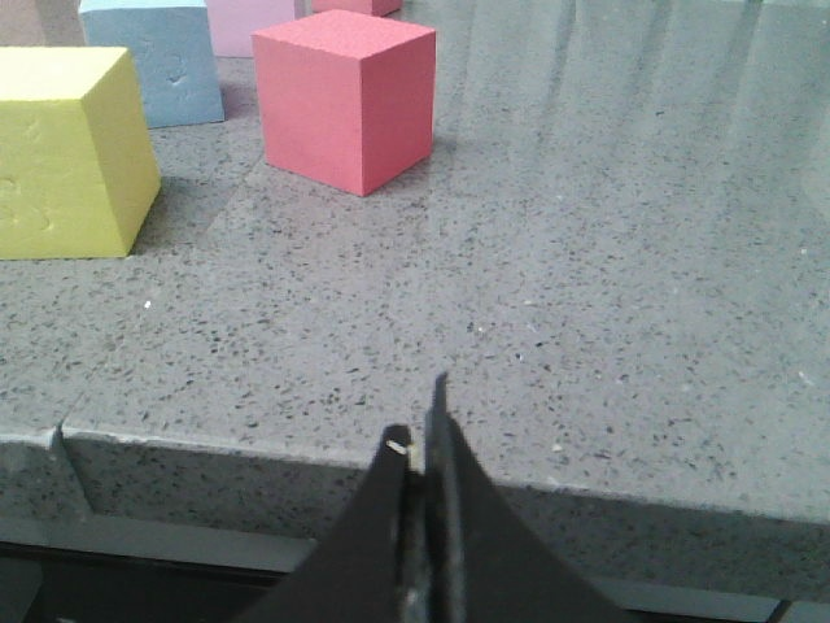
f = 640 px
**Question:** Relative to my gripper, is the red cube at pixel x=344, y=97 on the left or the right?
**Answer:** Easy: left.

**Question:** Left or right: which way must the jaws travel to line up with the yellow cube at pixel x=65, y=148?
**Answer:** For the yellow cube at pixel x=65, y=148, it's left.

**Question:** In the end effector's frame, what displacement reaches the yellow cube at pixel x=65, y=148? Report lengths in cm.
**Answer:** The gripper should go 12.1 centimeters to the left, 4.1 centimeters up and 12.4 centimeters forward.

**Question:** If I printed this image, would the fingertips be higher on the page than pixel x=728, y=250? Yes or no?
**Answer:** No.

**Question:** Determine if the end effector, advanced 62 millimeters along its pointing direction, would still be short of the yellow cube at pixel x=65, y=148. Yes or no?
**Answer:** Yes.

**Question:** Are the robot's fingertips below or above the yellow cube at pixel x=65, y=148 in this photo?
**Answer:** The robot's fingertips appear below the yellow cube at pixel x=65, y=148 in the photo.

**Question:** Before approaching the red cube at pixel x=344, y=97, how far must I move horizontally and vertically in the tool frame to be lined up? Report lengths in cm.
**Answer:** In the gripper's frame, pointing the fingers straight at the red cube at pixel x=344, y=97 calls for a shift of 3.2 centimeters to the left and 5.4 centimeters up.

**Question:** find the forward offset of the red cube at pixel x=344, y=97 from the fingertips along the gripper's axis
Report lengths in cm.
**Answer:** About 18.4 centimeters.

